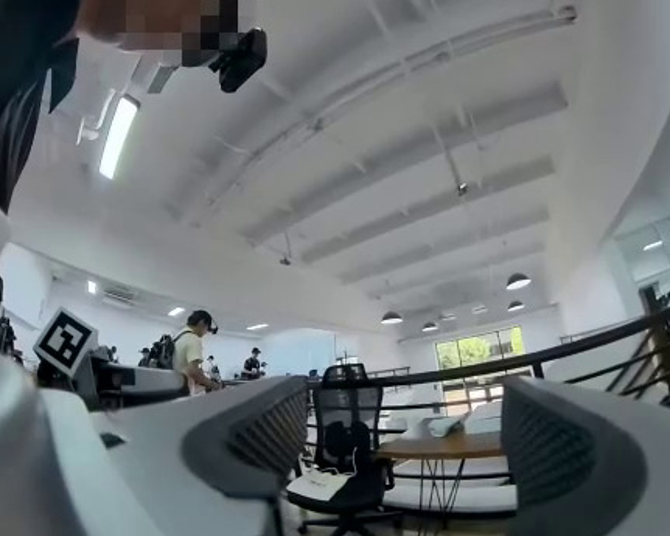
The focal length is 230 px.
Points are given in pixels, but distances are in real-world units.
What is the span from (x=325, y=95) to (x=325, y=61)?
32.9cm

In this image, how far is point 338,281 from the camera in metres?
6.92

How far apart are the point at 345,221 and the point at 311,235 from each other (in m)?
0.88

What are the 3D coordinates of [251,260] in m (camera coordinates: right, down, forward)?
(-1.900, -0.167, 5.366)

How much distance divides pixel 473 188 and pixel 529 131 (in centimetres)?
138.9

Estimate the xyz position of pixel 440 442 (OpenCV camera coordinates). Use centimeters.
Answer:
(41.0, 76.5, 80.6)

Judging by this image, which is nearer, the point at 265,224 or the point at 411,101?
the point at 411,101

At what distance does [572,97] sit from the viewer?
54.96 inches

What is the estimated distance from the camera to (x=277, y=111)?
2.26 metres

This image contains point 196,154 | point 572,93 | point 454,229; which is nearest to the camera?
point 572,93

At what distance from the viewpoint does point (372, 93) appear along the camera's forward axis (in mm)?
1962

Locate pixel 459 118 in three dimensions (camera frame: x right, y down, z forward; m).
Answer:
(1.437, -1.867, 2.281)

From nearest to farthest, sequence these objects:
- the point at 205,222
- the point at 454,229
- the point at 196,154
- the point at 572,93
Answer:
the point at 572,93 → the point at 196,154 → the point at 205,222 → the point at 454,229

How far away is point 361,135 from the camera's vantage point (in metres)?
2.70

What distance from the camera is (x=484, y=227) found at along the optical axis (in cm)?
444.5

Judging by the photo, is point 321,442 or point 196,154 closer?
point 321,442

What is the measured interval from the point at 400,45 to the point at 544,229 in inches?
202.02

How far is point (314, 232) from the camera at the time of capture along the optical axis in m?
4.92

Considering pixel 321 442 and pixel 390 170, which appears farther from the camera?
pixel 390 170

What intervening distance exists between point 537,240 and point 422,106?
4788 millimetres

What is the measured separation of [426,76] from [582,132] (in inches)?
81.09

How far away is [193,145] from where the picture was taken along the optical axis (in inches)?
103.79

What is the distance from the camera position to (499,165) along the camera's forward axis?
2.89 metres
